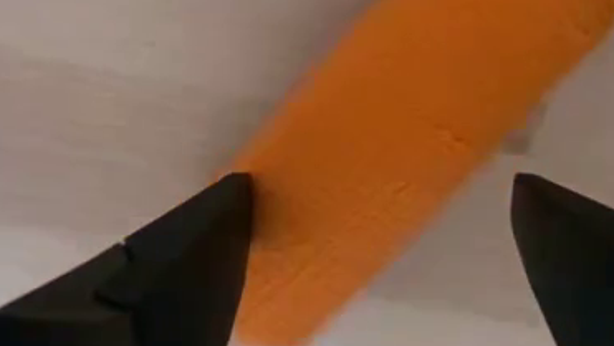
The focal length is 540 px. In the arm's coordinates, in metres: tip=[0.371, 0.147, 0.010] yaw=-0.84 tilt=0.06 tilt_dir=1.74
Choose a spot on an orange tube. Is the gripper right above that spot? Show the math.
Orange tube: pixel (432, 101)
Going straight down, the gripper lands at: (391, 198)
Gap right in the picture ≈ 0.007 m
Gap up in the picture ≈ 0.022 m
Picture right, in the arm's axes = (cos(yaw), sin(yaw)) = (cos(-0.84), sin(-0.84)) = (0.667, -0.745)
Picture up, in the arm's axes = (-sin(yaw), cos(yaw)) = (0.745, 0.667)
Move = gap right × picture right + gap up × picture up = 0.007 × (0.667, -0.745) + 0.022 × (0.745, 0.667) = (0.021, 0.009) m
New position = tip + move = (0.371, 0.147) + (0.021, 0.009) = (0.392, 0.156) m
Length of the move = √(0.021² + 0.009²) = 0.023 m
Lined up (within 0.02 m)? 0.023 ≥ 0.02, so no
